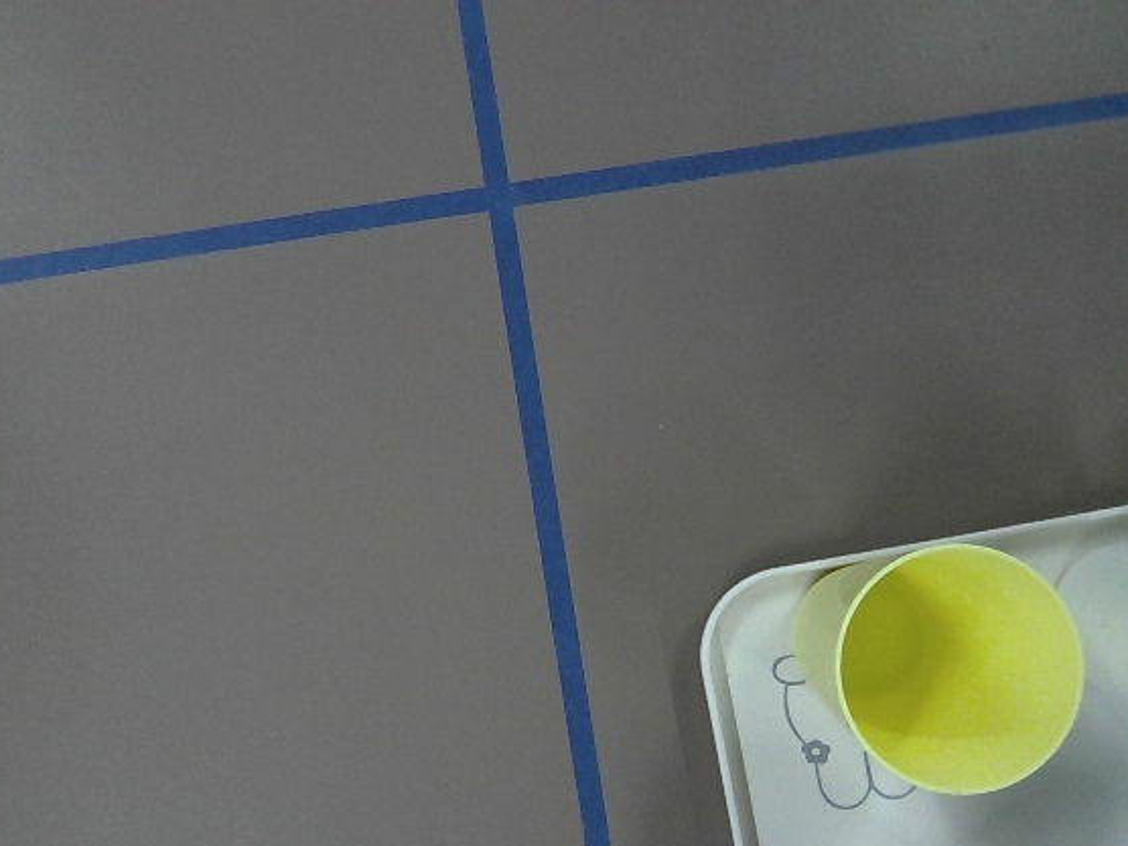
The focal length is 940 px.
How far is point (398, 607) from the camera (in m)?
0.379
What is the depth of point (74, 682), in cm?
37.9
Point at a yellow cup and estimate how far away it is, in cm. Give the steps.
Position in the image: (958, 666)
Edges: (916, 550), (970, 793)
Size in pixels = √((970 − 916)² + (793 − 550)²) = 249 px
Physical size ≈ 8.5 cm
Distance from the camera = focal length × physical size ÷ size in pixels = 940 × 8.5 ÷ 249 = 32.1 cm
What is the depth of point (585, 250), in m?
0.383
